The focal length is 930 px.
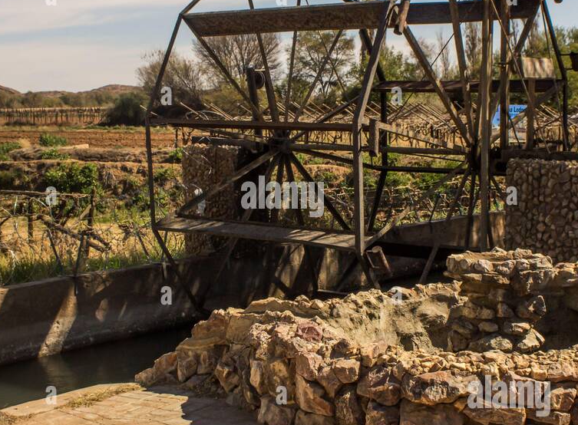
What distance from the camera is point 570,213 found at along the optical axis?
1183 centimetres

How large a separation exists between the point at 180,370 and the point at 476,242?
11.8 meters

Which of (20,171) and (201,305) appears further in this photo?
(20,171)

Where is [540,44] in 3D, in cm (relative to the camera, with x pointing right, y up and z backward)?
(1012, 677, -3748)

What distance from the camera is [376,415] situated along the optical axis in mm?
5767

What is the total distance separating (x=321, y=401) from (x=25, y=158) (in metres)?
26.1

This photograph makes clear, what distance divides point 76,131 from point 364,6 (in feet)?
137

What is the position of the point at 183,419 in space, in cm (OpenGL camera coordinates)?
(-79, -155, -691)

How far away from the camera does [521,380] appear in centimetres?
553

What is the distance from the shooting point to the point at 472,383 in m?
5.52

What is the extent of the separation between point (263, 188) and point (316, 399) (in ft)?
30.1

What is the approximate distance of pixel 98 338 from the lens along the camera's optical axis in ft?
44.6

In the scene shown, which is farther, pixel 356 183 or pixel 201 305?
pixel 201 305

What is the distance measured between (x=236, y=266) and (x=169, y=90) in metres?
3.11

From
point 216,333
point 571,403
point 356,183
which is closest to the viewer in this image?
point 571,403

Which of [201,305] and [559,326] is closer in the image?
[559,326]

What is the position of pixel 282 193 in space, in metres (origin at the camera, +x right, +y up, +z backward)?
(-0.10, 0.31, -15.38)

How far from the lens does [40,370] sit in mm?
12503

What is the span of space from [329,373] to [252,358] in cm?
93

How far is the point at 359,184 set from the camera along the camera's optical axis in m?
11.4

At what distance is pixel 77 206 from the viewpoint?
1526 centimetres

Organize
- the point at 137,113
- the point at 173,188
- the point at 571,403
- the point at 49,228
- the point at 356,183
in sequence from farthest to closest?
the point at 137,113 > the point at 173,188 > the point at 49,228 > the point at 356,183 > the point at 571,403

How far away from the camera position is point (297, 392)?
20.9ft
